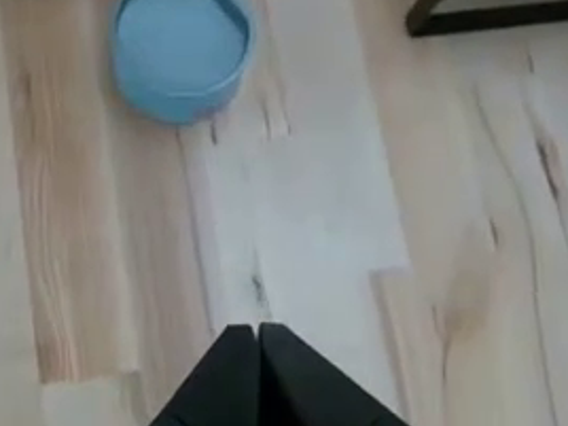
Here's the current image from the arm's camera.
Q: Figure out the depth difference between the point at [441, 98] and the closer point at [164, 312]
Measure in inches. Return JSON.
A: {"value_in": 2.3}
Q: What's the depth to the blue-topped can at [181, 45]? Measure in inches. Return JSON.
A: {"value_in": 12.2}
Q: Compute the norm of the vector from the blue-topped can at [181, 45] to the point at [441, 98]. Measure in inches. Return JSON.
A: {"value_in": 5.6}
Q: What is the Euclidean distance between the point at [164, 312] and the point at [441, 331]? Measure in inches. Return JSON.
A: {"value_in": 5.2}
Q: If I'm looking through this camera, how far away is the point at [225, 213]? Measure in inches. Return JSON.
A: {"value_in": 13.1}
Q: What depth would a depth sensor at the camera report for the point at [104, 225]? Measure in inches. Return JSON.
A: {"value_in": 12.6}
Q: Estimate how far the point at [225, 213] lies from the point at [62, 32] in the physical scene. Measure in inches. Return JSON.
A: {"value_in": 5.0}
